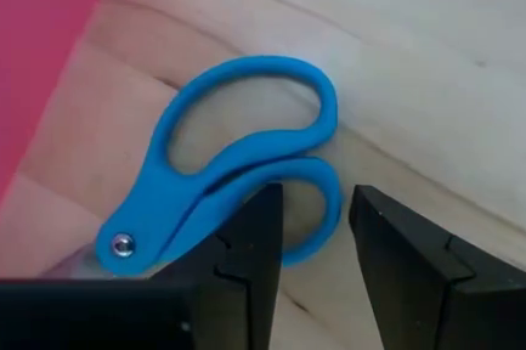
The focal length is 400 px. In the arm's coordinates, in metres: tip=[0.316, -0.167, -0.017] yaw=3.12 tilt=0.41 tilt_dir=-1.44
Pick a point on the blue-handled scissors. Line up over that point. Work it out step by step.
Blue-handled scissors: pixel (179, 204)
Spot straight below the gripper: (321, 199)
Gap right in the picture ≈ -0.038 m
Gap up in the picture ≈ -0.001 m
Picture right, in the arm's axes = (cos(yaw), sin(yaw)) = (cos(3.12), sin(3.12)) = (-1.000, 0.022)
Picture up, in the arm's axes = (-sin(yaw), cos(yaw)) = (-0.022, -1.000)
Move = gap right · picture right + gap up · picture up = -0.038 · (-1.000, 0.022) + (-0.001) · (-0.022, -1.000) = (0.038, 0.000) m
New position = tip + move = (0.316, -0.167) + (0.038, 0.000) = (0.354, -0.167) m
Distance to move = √(0.038² + 0.000²) = 0.038 m
Lined up already (within 0.02 m)? 0.038 ≥ 0.02, so no
